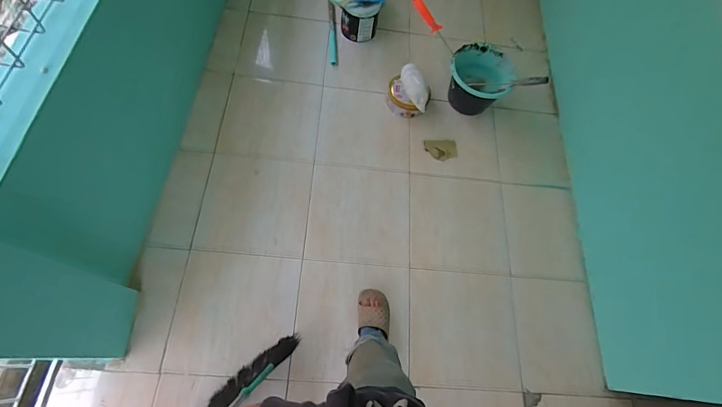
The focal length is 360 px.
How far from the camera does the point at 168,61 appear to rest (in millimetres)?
1331

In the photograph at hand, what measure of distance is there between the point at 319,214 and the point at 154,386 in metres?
0.755

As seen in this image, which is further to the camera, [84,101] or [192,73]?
[192,73]

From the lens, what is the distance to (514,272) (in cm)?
136.1

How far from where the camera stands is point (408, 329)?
4.164 ft

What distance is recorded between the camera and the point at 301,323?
1.227 metres

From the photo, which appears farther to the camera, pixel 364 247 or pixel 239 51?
pixel 239 51

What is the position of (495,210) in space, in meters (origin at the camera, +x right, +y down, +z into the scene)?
(0.543, 0.027, 1.477)

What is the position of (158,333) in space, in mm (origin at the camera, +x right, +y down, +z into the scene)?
(-650, 416, 1172)

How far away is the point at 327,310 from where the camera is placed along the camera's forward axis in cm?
125.7

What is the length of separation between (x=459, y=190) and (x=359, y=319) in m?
0.671

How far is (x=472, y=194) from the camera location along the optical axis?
150.3 centimetres

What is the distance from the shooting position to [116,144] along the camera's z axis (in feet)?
3.543

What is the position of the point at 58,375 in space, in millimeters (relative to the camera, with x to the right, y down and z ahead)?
(-927, 528, 1120)

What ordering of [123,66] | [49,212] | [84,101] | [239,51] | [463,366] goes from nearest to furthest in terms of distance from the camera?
[49,212] → [84,101] → [123,66] → [463,366] → [239,51]

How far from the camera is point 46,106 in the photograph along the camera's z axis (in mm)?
819

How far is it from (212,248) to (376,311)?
2.039ft

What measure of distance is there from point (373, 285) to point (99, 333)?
0.837m

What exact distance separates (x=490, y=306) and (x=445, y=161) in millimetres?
618

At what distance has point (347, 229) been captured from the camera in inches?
54.22

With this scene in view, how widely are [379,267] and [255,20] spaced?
1406 millimetres

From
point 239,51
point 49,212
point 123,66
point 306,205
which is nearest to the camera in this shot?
point 49,212

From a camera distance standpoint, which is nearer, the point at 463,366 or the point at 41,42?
the point at 41,42
